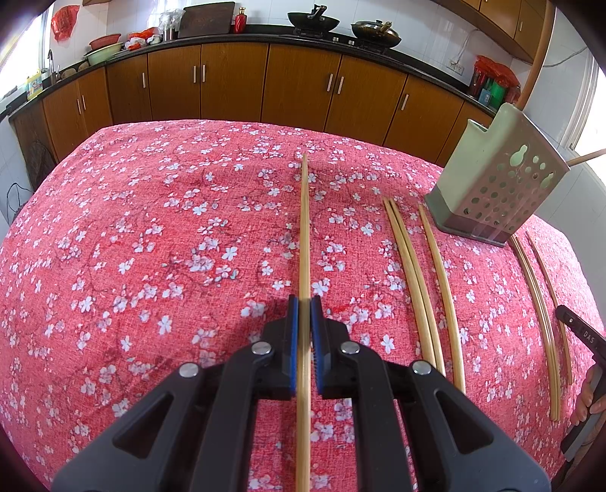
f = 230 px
Out of the spot at column 134, row 334 and the spot at column 377, row 69, closest to the camera is the spot at column 134, row 334.
The Euclidean distance from the spot at column 140, row 116 to the spot at column 207, row 75 measures 58.2 centimetres.
The camera depth at the spot at column 140, row 116 is 109.6 centimetres.
Compared with the spot at column 141, row 301, the spot at column 207, row 75 is farther from the lens by 84.4 centimetres.
